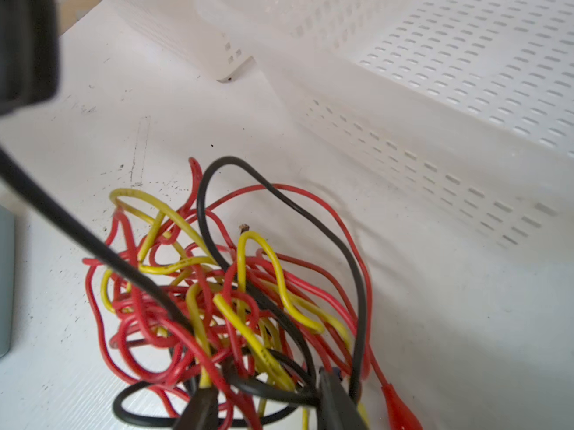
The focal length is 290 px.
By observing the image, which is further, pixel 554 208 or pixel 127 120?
pixel 127 120

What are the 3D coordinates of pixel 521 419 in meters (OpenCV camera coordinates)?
(0.108, 0.089, 0.141)

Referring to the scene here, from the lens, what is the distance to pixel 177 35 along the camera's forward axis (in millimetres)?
242

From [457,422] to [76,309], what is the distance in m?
0.251

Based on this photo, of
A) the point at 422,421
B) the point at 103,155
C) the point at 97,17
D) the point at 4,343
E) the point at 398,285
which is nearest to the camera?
the point at 422,421

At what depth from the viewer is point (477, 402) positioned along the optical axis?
14.6cm

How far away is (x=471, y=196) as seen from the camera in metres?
0.141

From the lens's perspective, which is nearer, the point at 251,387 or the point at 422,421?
the point at 251,387

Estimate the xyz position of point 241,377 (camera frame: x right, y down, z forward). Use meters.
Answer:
(-0.014, 0.046, 0.086)

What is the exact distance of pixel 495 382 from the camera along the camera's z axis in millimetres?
149

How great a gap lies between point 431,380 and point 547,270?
0.085 m

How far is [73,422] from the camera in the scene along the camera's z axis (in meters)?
0.174

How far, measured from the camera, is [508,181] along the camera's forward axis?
0.088 m

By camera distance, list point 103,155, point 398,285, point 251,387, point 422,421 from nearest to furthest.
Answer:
point 251,387, point 422,421, point 398,285, point 103,155

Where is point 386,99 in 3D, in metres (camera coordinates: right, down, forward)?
(0.035, -0.038, 0.108)

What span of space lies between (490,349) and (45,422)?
0.267 meters

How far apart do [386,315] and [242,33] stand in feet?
0.527

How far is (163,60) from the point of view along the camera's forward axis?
34.0 centimetres

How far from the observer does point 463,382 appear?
151 millimetres

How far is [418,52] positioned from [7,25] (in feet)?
0.939

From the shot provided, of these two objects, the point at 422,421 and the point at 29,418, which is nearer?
the point at 422,421

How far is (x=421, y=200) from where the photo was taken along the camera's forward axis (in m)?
0.200

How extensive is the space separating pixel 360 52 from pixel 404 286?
0.196 m
